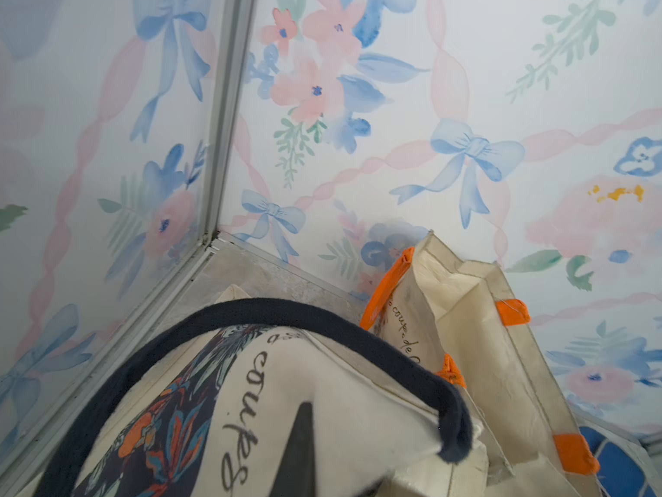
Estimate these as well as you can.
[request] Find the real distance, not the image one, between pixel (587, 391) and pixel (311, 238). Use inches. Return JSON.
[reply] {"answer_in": 29.3}
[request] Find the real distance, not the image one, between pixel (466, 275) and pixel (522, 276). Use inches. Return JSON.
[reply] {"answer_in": 6.8}
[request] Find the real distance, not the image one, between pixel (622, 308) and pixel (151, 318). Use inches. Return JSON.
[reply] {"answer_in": 34.5}
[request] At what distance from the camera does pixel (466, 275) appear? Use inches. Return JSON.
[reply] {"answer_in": 19.8}
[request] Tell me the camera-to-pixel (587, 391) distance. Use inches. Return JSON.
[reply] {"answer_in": 28.5}
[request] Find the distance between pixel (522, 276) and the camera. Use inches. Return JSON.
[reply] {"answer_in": 23.3}
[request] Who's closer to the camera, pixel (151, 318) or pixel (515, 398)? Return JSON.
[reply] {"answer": "pixel (515, 398)"}
